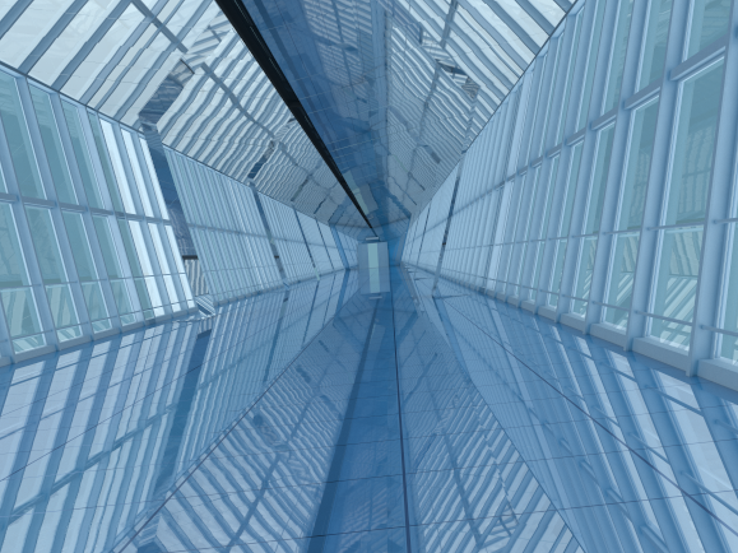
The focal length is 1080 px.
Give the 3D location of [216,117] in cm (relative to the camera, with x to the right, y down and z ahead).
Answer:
(-319, -315, 2294)

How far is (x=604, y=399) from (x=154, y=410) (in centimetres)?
340

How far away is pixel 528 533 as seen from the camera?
4060 mm

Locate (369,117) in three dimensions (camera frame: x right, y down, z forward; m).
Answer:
(-0.04, -3.28, 23.93)

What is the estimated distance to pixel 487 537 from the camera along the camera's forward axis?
407 centimetres

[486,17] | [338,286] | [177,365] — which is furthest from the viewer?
[338,286]

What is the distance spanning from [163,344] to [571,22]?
25.7 feet

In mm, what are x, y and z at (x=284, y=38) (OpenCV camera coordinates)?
(-1100, -2858, 13645)

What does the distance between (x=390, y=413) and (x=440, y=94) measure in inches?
660

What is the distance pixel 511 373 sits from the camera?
8.73 metres

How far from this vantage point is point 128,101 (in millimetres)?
21818

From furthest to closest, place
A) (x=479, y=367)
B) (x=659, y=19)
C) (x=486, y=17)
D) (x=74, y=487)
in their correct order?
(x=659, y=19)
(x=486, y=17)
(x=479, y=367)
(x=74, y=487)

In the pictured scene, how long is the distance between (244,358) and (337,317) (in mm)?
6928

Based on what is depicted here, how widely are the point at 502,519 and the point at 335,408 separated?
3556 millimetres

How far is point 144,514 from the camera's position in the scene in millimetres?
5066

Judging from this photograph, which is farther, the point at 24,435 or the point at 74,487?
the point at 24,435

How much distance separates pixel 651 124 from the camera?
23.3 metres

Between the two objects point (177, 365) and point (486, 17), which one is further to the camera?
point (486, 17)

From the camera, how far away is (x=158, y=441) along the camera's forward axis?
7108mm

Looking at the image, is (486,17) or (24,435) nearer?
(24,435)

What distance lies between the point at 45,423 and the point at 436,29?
9030mm

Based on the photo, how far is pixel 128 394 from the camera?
33.1 ft

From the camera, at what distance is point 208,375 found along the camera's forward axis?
1114 centimetres
